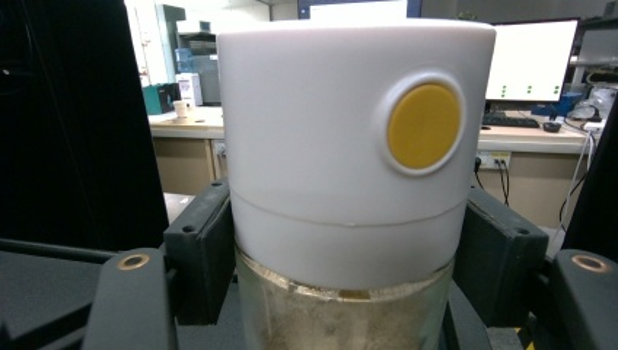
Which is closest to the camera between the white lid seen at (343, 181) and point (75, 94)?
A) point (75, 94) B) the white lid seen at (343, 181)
B) the white lid seen at (343, 181)

